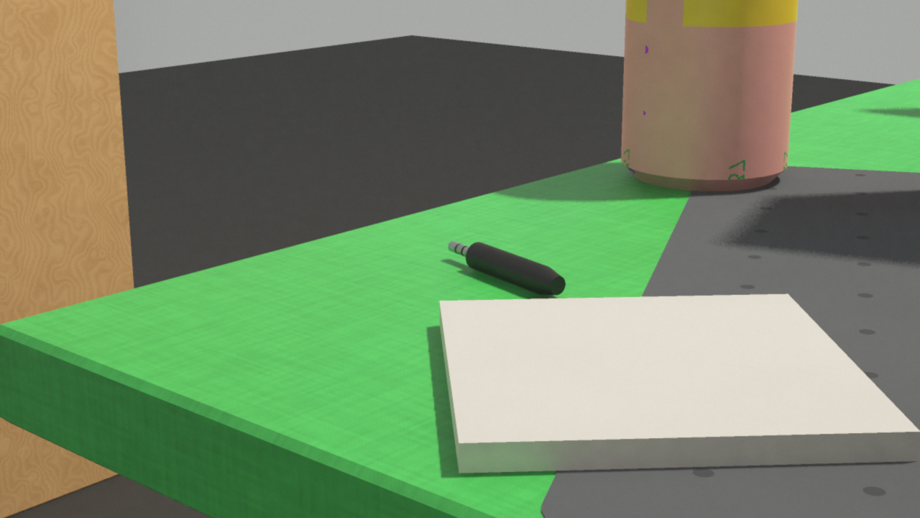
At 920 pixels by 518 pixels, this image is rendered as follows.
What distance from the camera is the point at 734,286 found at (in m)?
0.412

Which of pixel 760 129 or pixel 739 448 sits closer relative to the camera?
pixel 739 448

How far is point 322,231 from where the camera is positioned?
10.040ft

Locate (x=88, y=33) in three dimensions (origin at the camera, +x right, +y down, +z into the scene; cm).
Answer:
(-45.3, -27.5, 166.6)

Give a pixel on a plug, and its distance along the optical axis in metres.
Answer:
(510, 267), 0.411 metres

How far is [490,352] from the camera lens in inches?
13.24

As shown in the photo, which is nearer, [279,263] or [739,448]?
[739,448]

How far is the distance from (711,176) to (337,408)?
25.0 centimetres

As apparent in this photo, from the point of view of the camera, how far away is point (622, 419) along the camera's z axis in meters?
0.295

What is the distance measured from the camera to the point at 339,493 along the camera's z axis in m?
0.294

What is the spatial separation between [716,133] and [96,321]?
0.252m

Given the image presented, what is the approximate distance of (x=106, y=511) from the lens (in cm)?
172.3

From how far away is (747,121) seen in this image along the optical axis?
522 millimetres

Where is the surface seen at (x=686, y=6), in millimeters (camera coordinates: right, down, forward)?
(85, -94, 512)

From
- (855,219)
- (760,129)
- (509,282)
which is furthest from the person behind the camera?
(760,129)

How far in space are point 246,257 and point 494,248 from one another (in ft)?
8.124

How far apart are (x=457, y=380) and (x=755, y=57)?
0.251 m

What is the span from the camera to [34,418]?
0.375 metres
